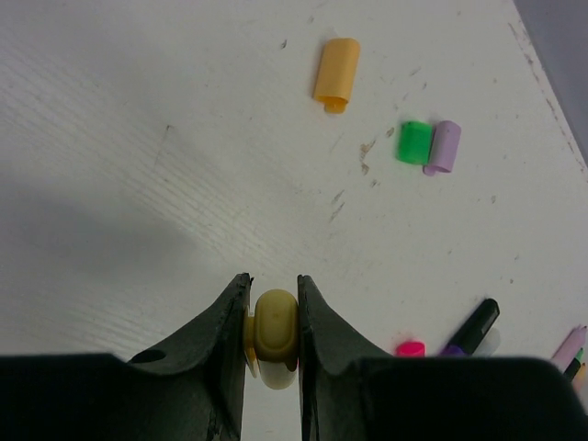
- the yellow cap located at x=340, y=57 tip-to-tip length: 4.6 cm.
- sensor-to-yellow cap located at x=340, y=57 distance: 22.5 cm.
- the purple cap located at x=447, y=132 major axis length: 4.1 cm.
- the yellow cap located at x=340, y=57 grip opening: 2.3 cm.
